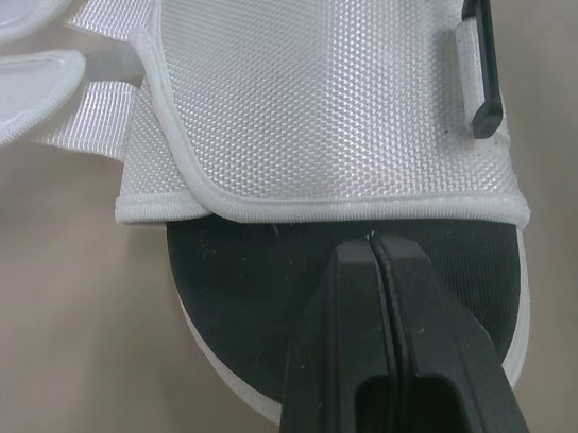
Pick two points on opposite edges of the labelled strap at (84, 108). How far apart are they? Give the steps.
Real size ≈ 2.4 cm
Endpoints: (76, 151), (90, 82)
Size in pixels = √((90 - 76)² + (151 - 82)²) = 70 px
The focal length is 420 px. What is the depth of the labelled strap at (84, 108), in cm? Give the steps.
Distance = focal length × real size / size in pixels = 420 × 2.4 / 70 = 14.4 cm
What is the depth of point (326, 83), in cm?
11.2
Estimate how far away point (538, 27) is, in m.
0.161
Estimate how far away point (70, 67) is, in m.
0.135
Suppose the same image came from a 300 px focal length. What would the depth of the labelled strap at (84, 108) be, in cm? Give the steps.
Distance = focal length × real size / size in pixels = 300 × 2.4 / 70 = 10.3 cm
